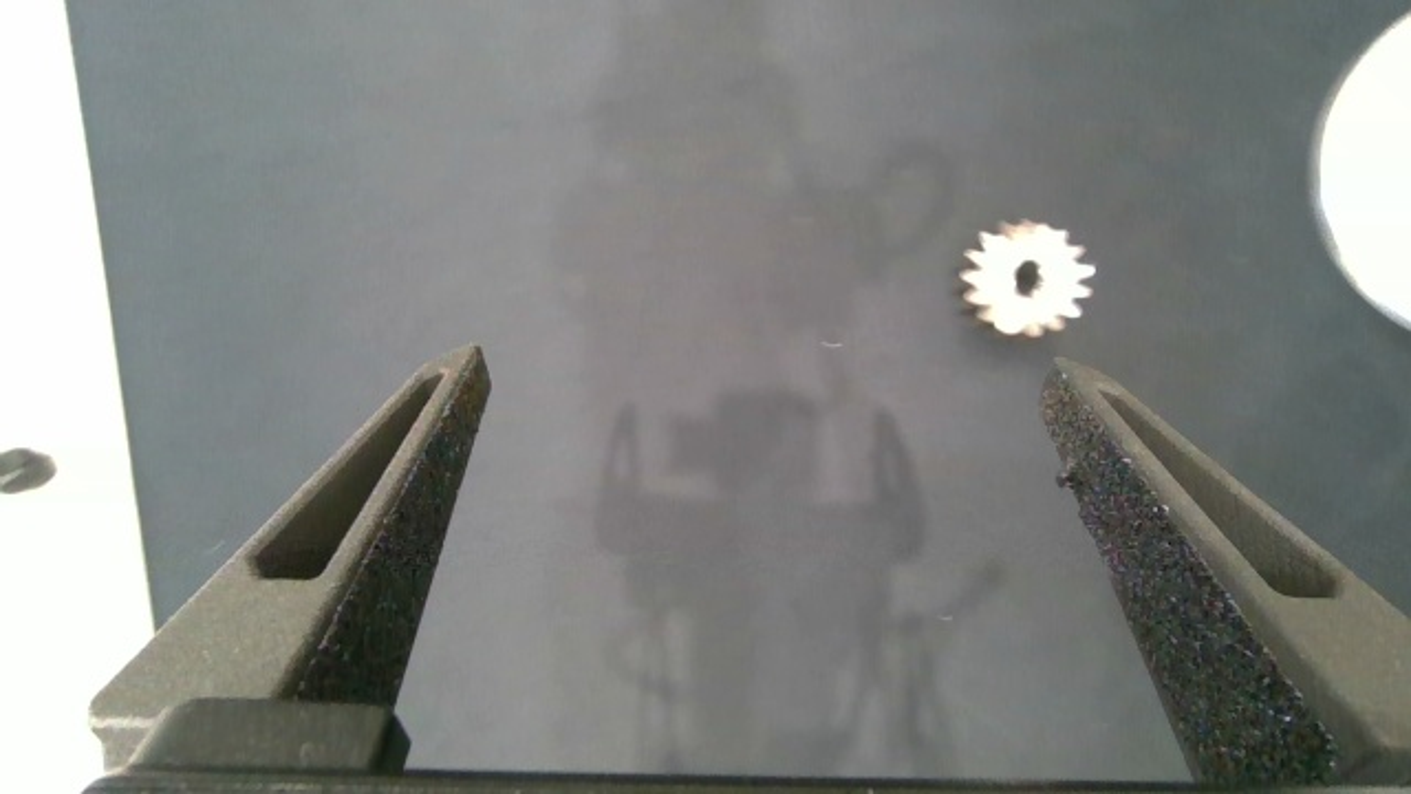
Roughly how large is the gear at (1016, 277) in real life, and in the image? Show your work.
Actual span ≈ 4.4 cm
Edges: (972, 268), (1089, 292)
Apparent span = sqrt((1089 - 972)^2 + (292 - 268)^2) = 119 px
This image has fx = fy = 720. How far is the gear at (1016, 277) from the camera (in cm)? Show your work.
Distance = focal length * actual span / apparent span = 720 * 4.4 / 119 = 26.6 cm
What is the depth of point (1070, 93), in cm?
28.5
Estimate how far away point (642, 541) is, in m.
0.301
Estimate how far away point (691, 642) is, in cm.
30.1
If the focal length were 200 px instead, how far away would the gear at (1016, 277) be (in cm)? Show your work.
Distance = focal length * actual span / apparent span = 200 * 4.4 / 119 = 7.4 cm
